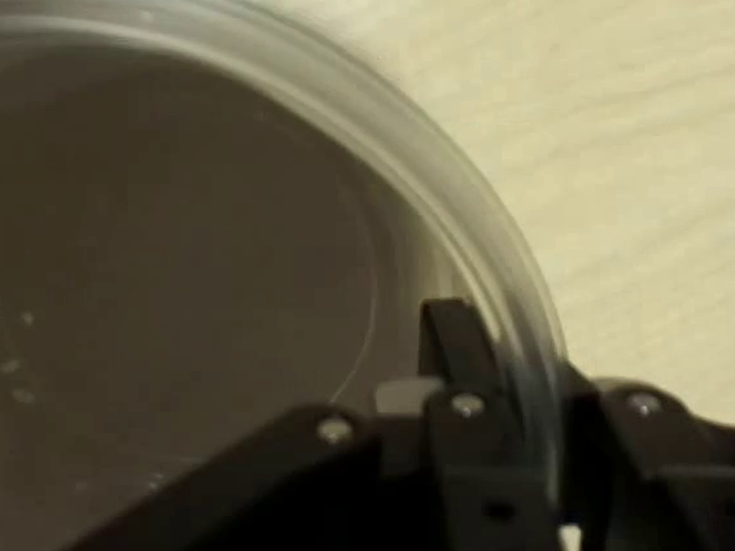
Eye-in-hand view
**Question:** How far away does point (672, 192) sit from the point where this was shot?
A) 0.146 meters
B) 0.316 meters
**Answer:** B

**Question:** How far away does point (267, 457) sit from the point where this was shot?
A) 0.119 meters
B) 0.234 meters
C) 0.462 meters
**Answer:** A

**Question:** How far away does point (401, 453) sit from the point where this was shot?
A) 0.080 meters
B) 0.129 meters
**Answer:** B

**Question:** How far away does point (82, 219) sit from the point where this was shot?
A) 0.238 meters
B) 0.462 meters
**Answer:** A

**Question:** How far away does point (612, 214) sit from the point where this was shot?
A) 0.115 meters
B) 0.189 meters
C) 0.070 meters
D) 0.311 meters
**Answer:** D

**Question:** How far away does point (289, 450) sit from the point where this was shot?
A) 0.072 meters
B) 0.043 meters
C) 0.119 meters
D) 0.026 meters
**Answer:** C

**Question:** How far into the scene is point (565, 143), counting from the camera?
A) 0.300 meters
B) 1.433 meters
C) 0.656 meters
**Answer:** A

